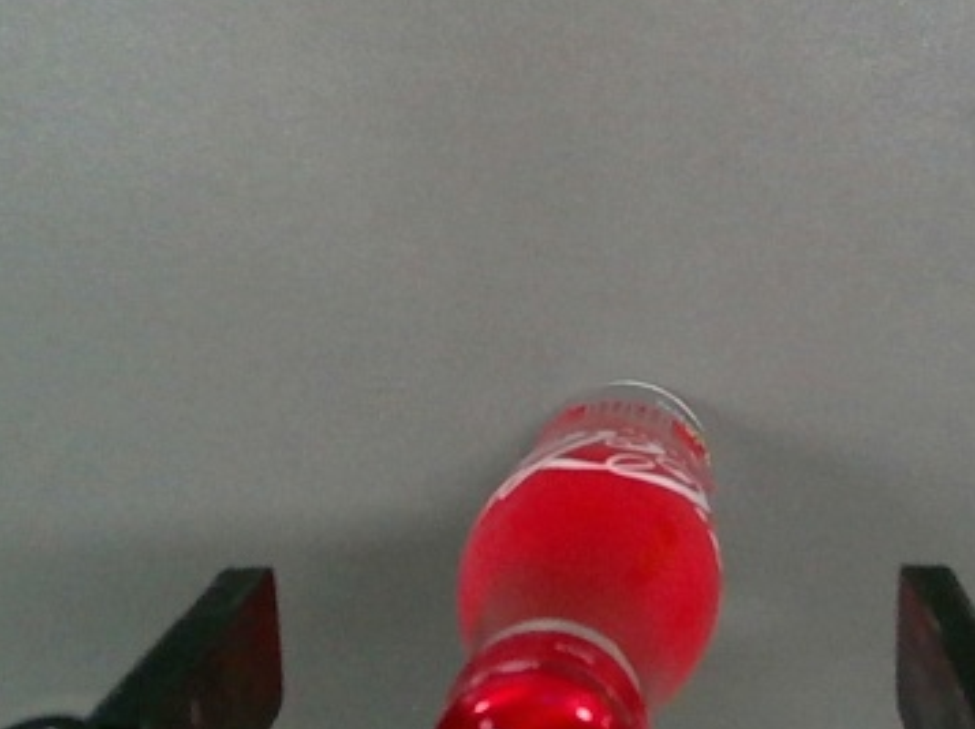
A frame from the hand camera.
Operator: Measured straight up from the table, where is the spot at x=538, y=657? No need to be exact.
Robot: Approx. 7 inches.
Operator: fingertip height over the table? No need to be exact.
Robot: Approx. 6 inches.
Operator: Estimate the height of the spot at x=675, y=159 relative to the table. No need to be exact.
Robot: Approx. 0 inches.
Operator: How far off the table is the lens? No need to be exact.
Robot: Approx. 12 inches.
